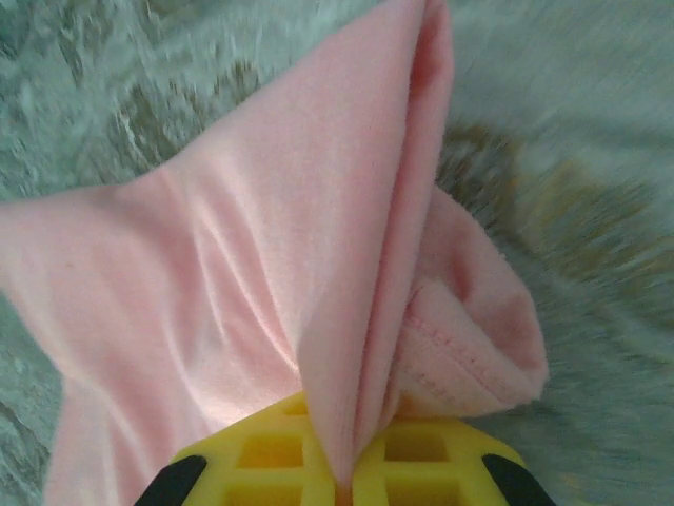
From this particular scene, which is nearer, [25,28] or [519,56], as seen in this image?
[519,56]

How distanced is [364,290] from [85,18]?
0.233 m

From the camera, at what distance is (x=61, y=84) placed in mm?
227

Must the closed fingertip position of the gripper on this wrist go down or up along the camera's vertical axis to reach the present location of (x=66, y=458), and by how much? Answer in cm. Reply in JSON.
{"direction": "down", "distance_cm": 8.4}

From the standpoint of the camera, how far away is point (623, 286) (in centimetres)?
10.1

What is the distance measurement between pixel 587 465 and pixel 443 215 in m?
0.075

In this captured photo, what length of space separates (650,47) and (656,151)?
0.024m

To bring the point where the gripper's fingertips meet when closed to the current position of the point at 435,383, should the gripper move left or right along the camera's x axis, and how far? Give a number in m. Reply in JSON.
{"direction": "right", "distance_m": 0.017}

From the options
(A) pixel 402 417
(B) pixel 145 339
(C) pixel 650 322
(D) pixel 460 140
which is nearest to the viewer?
(A) pixel 402 417

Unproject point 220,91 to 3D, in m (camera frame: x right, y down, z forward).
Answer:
(-0.048, -0.066, 0.166)

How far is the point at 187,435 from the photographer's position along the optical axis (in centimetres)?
18.2

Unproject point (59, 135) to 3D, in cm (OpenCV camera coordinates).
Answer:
(-15.8, -6.7, 23.1)

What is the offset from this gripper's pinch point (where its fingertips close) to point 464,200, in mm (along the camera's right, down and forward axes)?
(36, -51, 26)

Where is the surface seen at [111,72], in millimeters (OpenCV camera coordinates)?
(-113, -90, 203)

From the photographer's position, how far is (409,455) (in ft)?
0.240

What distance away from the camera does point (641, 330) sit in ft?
0.325

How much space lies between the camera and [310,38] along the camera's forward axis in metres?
0.143

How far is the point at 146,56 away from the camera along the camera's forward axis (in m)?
0.188

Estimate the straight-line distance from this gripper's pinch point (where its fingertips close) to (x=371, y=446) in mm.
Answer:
27

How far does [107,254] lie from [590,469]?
20.8 centimetres

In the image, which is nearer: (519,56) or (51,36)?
(519,56)

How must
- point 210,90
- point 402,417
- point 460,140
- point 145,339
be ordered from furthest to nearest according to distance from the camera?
1. point 145,339
2. point 210,90
3. point 460,140
4. point 402,417

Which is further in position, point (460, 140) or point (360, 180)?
point (460, 140)

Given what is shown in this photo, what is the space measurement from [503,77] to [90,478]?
0.275 m

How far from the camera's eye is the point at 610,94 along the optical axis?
0.328 feet

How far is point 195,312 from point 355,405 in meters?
0.120

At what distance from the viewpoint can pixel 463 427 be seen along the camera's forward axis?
7.1 centimetres
